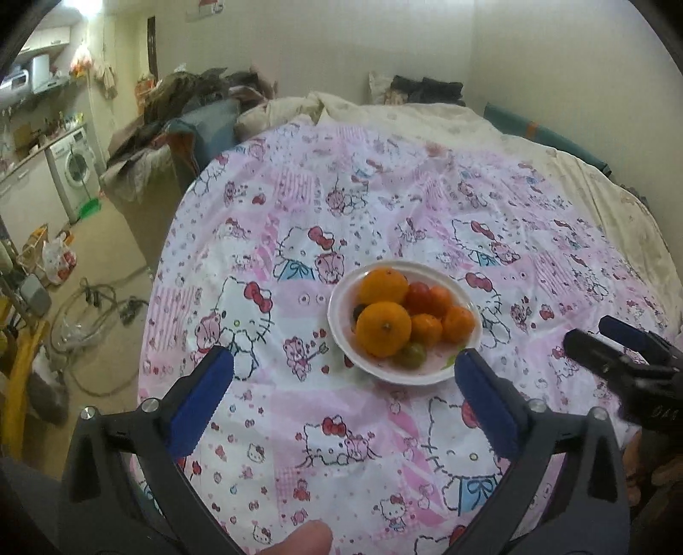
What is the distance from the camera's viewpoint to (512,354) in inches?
10.88

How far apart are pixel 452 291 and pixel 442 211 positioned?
9.35 inches

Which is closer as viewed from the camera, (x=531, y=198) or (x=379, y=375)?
(x=379, y=375)

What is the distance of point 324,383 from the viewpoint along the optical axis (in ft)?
0.864

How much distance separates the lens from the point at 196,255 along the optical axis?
379 mm

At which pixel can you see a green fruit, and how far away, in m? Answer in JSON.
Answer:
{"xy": [412, 355], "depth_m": 0.274}

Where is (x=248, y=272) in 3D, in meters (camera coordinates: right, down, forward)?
(-0.128, -0.003, 0.340)

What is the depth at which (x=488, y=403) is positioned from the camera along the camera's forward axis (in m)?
0.073

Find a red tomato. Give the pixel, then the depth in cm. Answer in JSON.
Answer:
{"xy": [417, 298], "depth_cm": 31.1}

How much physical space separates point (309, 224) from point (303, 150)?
1.032ft

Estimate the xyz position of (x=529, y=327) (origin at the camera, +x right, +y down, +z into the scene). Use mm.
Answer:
(288, 82, 328)

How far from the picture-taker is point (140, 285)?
959 millimetres

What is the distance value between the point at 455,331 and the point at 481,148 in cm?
95.9

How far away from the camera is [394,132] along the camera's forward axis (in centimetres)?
90.2

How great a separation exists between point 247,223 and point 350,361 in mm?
292

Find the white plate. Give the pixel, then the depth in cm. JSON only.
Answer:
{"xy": [337, 316], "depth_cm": 31.2}

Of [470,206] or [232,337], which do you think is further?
[470,206]

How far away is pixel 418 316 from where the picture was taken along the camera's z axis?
0.299 meters

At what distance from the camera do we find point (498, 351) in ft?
0.933

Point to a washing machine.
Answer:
(76, 167)

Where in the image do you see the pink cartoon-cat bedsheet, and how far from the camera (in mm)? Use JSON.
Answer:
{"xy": [299, 427], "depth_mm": 218}
